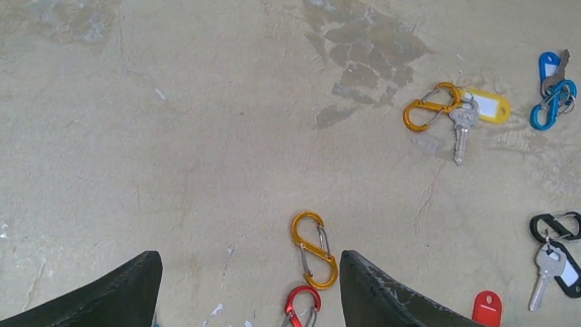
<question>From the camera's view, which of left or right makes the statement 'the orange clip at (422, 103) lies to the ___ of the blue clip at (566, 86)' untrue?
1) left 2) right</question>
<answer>2)</answer>
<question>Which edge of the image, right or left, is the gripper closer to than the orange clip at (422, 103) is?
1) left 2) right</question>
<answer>1)</answer>
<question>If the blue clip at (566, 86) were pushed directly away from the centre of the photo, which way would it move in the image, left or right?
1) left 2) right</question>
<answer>2)</answer>
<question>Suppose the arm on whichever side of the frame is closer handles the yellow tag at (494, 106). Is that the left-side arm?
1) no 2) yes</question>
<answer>1)</answer>
